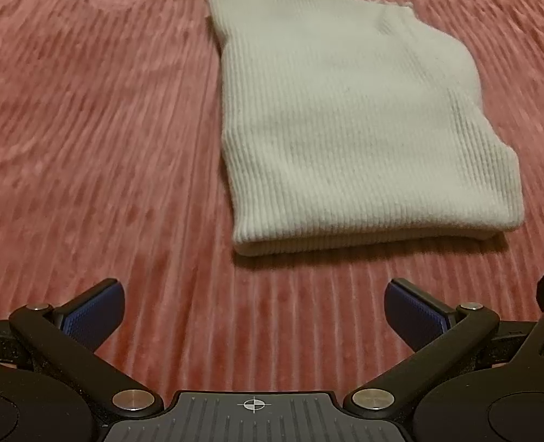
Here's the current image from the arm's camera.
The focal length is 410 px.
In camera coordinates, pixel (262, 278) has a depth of 24.4 cm.
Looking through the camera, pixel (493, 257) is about 25.4 cm away.
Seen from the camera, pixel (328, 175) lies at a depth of 24.2 cm.
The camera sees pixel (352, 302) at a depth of 23.9 cm.
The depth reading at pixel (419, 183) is 24.3 cm.
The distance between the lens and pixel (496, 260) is 25.3 cm.
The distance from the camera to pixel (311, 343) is 22.5 cm.
